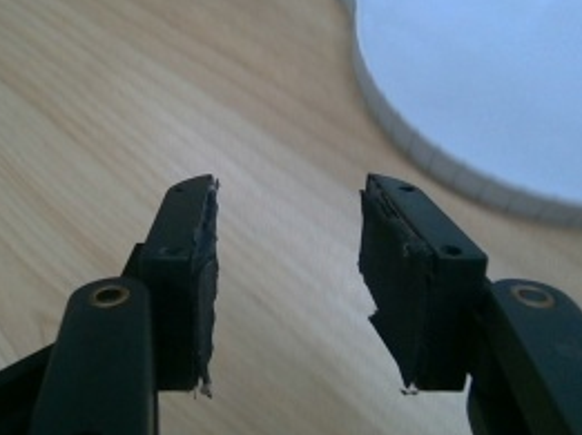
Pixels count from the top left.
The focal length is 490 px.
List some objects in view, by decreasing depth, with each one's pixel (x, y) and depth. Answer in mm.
black plastic part: [424, 277]; 90 mm
black plastic part: [177, 262]; 88 mm

